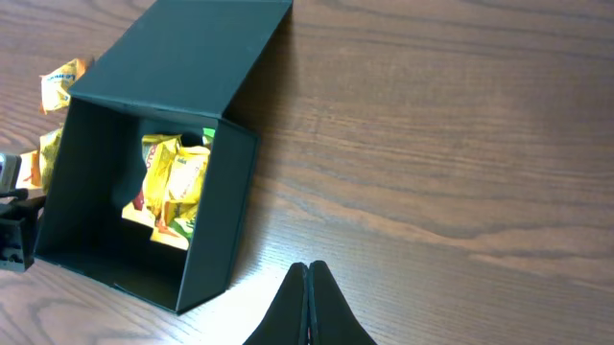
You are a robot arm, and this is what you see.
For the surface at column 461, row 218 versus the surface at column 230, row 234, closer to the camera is the surface at column 461, row 218.
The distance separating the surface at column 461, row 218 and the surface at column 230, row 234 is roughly 23.2 centimetres.
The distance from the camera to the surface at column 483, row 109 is 29.4 centimetres.
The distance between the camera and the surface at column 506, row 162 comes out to 28.3 centimetres.
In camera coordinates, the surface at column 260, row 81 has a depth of 36.6 centimetres.
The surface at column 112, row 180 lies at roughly 40.3 centimetres from the camera.
